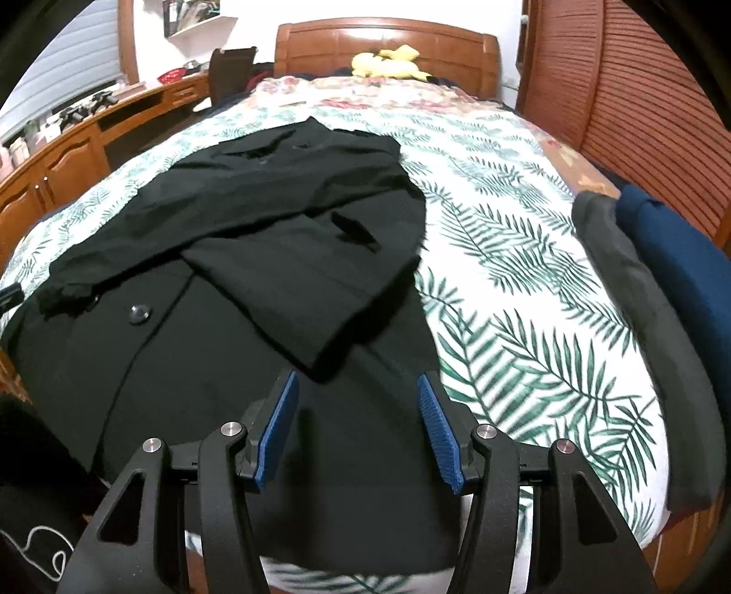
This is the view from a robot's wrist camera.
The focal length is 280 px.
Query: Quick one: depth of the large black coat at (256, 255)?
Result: 21.1 cm
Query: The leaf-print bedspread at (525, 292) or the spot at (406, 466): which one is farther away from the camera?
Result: the leaf-print bedspread at (525, 292)
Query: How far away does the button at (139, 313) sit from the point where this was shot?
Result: 17.8 cm
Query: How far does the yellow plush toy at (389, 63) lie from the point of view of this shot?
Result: 118.4 cm
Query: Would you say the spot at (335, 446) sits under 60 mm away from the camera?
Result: no
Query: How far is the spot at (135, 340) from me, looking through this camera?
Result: 16.2 cm
